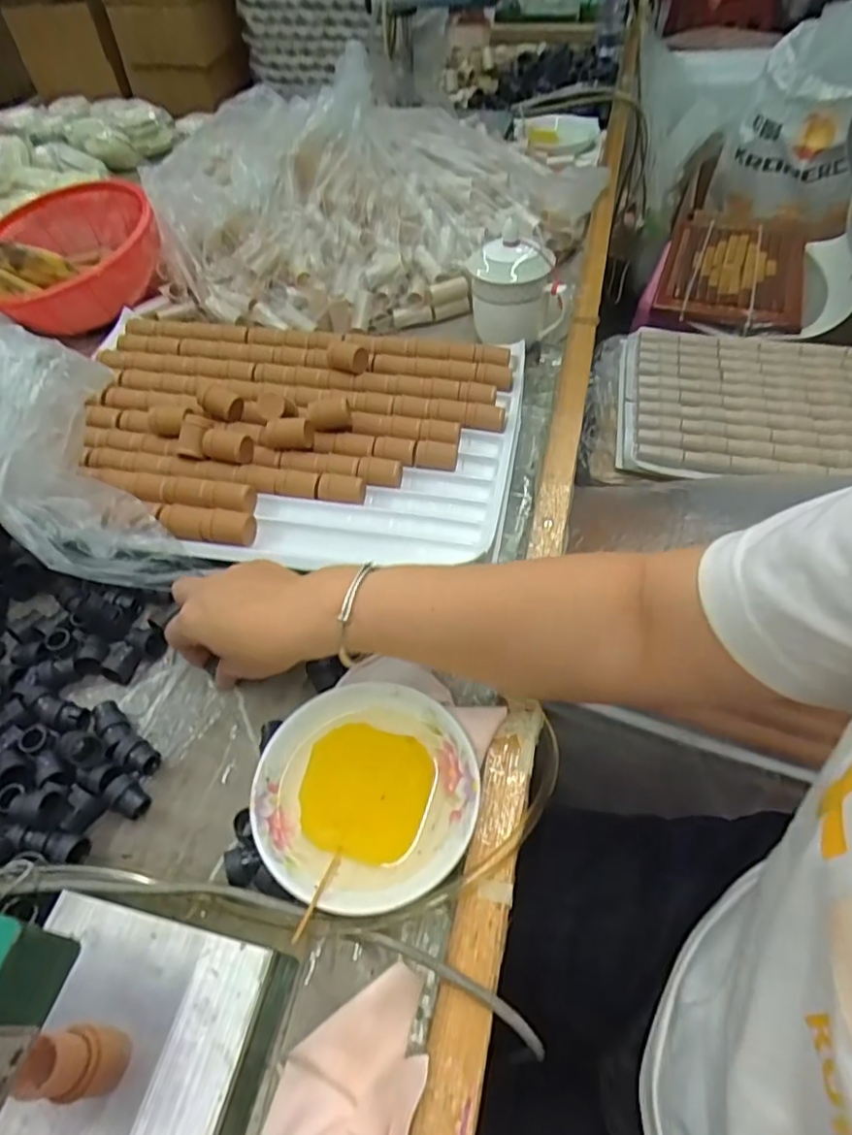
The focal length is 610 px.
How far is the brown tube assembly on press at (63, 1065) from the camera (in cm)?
25.9
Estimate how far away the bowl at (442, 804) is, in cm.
37.8
